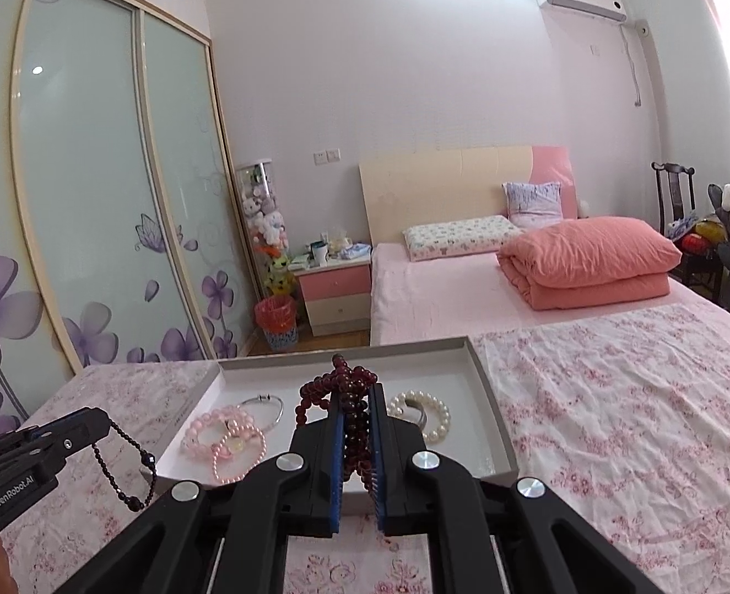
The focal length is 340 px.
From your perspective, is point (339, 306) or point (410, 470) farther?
point (339, 306)

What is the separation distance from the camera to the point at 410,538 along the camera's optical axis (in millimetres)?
193

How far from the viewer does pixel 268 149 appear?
6.890 ft

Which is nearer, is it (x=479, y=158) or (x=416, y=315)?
(x=416, y=315)

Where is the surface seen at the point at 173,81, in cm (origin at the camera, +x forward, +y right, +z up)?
(143.5, -108.4, 125.2)

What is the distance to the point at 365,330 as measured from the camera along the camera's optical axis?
2.124 meters

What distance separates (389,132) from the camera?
2035mm

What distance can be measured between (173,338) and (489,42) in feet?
8.714

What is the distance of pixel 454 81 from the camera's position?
1.879 metres

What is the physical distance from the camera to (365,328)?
212.5 cm

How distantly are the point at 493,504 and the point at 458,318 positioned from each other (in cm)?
113.5

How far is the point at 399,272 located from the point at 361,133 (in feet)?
3.375

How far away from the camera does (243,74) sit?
1901 mm

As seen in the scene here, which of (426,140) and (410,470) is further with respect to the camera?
(426,140)

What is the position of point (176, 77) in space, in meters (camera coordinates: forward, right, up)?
(1.458, -1.090, 1.303)

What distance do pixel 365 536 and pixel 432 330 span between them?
0.941 meters

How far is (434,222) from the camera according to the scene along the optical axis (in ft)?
7.014
